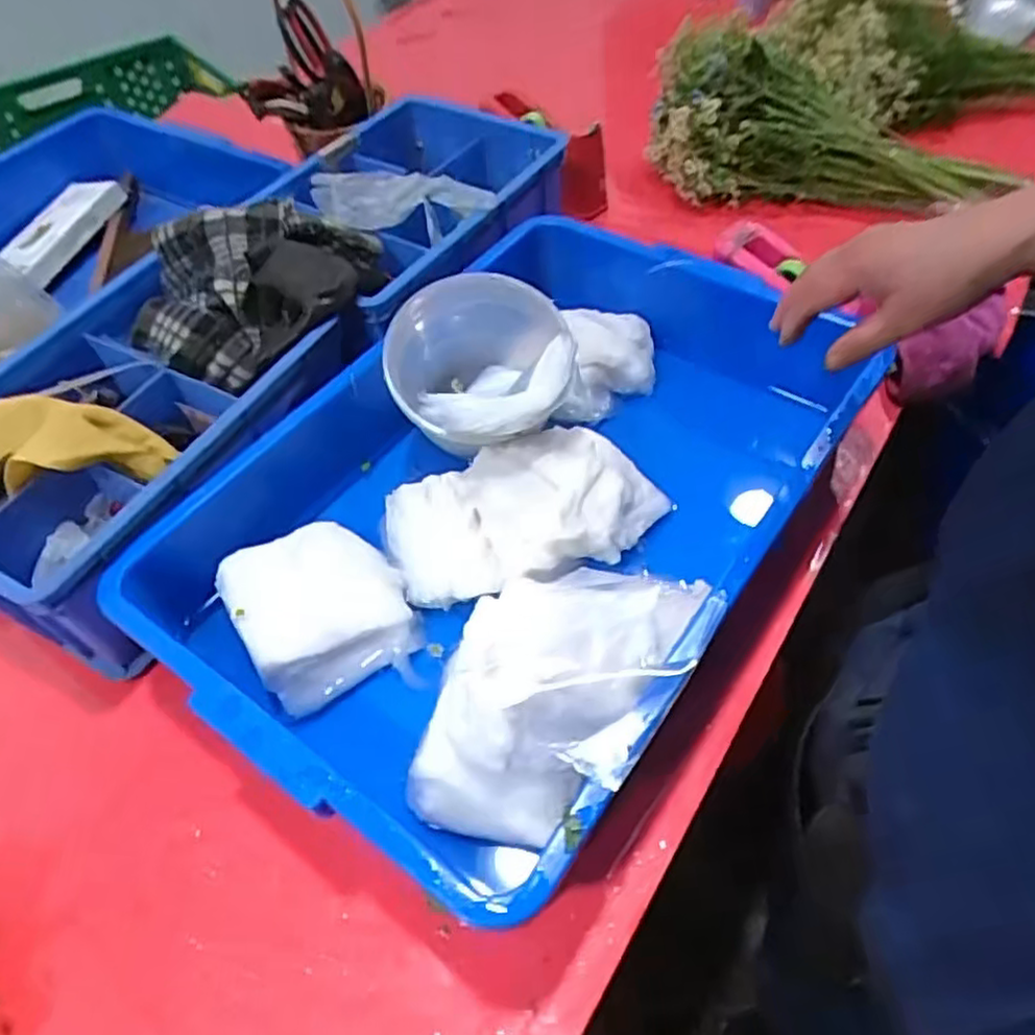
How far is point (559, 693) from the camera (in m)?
0.471
